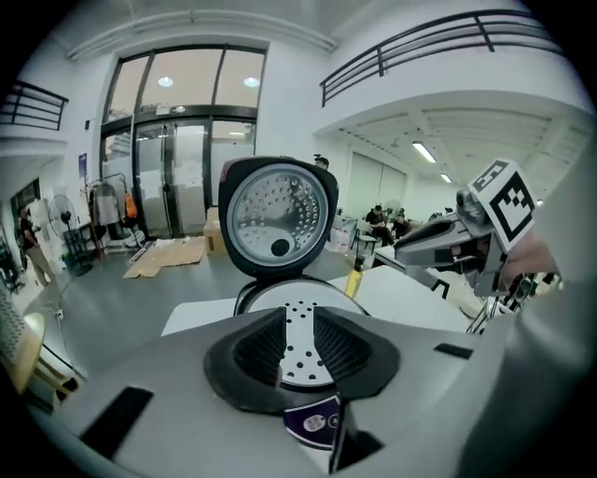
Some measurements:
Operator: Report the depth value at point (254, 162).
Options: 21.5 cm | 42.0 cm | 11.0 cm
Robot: 21.5 cm
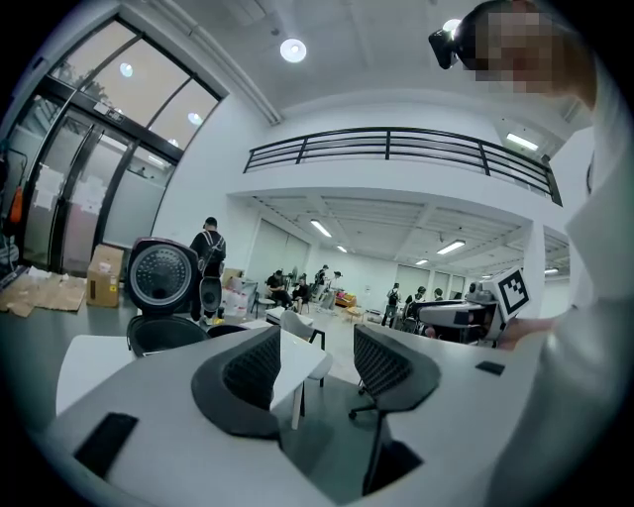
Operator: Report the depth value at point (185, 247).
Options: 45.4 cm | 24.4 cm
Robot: 45.4 cm
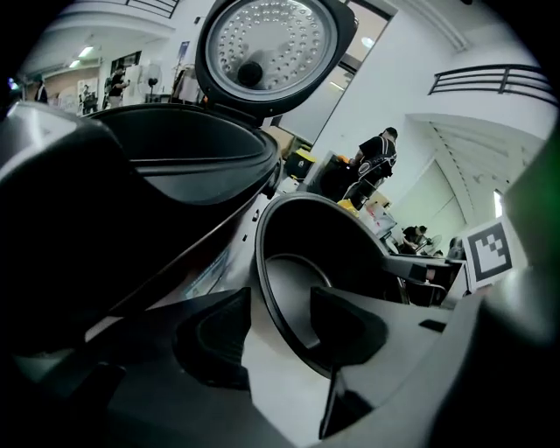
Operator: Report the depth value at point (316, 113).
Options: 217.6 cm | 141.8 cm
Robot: 217.6 cm
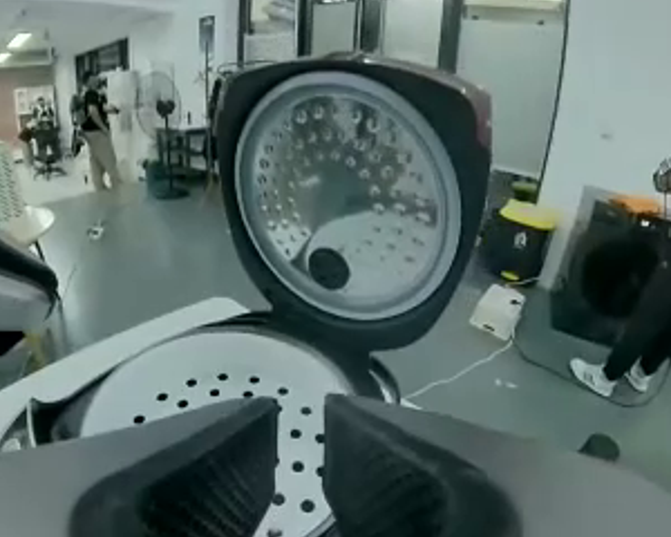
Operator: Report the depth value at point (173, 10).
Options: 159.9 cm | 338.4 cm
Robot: 338.4 cm
